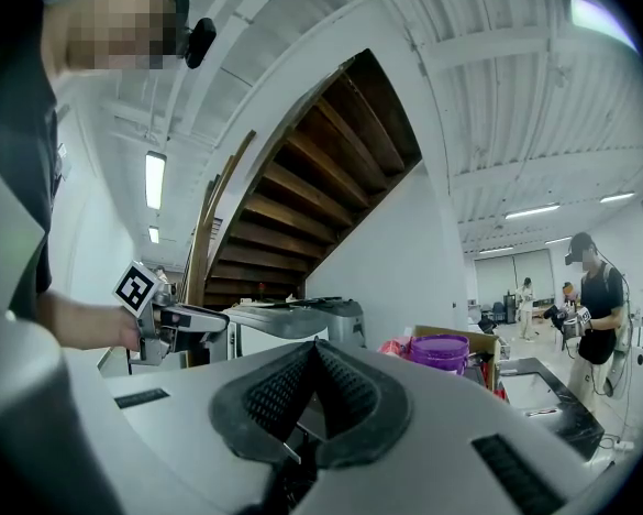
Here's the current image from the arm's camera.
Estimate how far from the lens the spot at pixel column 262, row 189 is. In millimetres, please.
1165
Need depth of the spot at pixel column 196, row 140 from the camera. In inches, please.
39.8
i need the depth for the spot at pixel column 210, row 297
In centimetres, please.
159.5
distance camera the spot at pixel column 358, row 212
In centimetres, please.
179.1
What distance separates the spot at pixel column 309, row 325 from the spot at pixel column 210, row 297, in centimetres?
140.7
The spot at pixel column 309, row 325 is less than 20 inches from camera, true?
Nope
